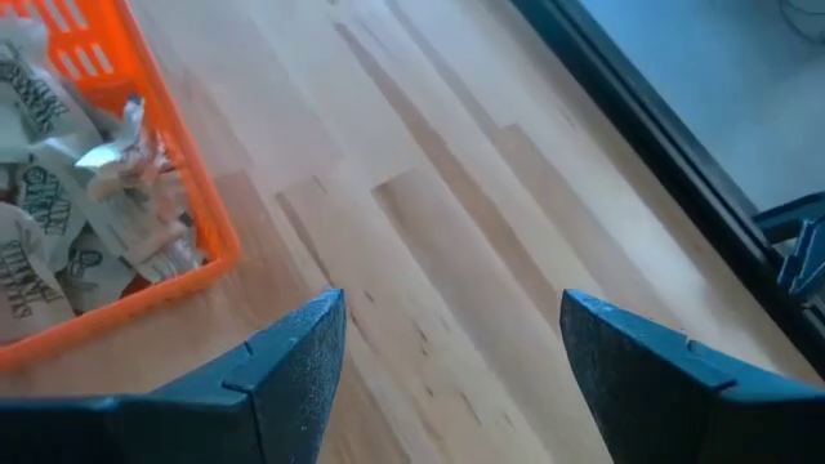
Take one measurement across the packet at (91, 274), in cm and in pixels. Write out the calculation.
Real size ≈ 2.5 cm
Edges: (68, 300), (110, 254)
Apparent size = √((110 - 68)² + (300 - 254)²) = 62 px
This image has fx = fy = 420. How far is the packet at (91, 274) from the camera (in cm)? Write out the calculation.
Distance = focal length × real size / apparent size = 420 × 2.5 / 62 = 16.9 cm
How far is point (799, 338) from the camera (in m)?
0.269
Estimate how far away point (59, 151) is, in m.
0.163
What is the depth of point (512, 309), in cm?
23.4
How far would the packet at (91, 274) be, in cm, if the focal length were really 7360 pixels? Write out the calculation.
Distance = focal length × real size / apparent size = 7360 × 2.5 / 62 = 296.8 cm
